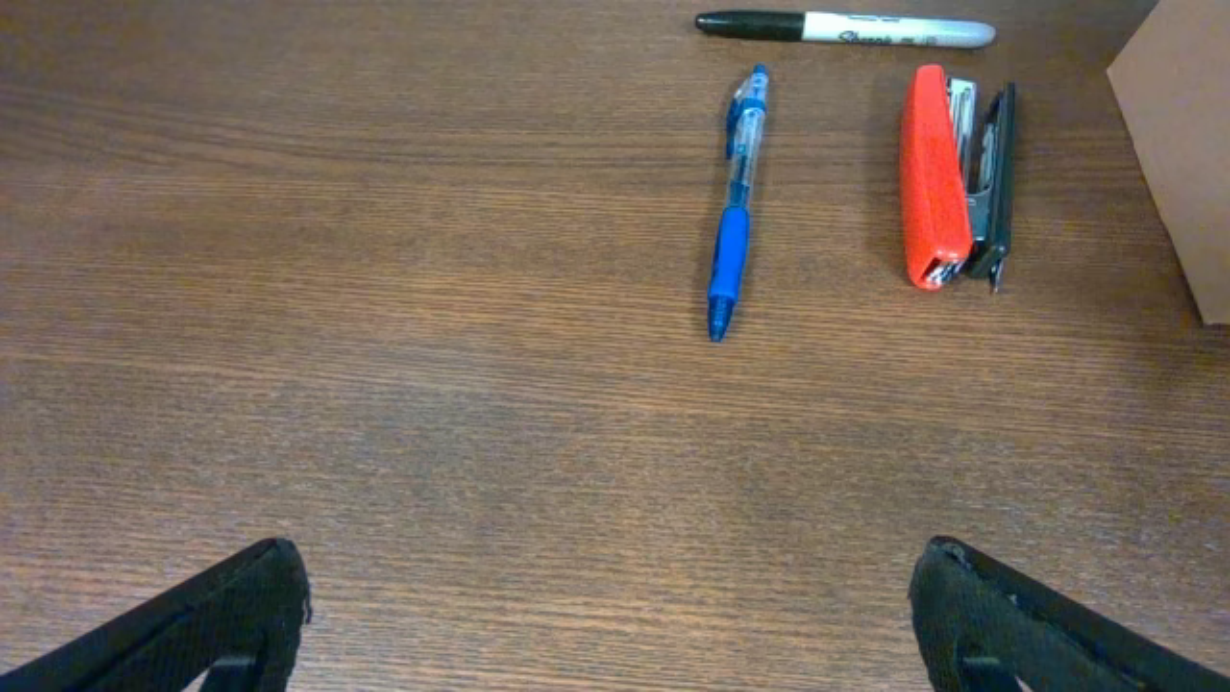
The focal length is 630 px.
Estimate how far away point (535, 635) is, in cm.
18.6
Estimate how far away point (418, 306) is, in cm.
24.2
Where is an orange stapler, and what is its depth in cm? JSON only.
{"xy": [954, 202], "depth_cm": 22.4}
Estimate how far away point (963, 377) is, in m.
0.22
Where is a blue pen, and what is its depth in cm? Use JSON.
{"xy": [744, 116], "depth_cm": 26.8}
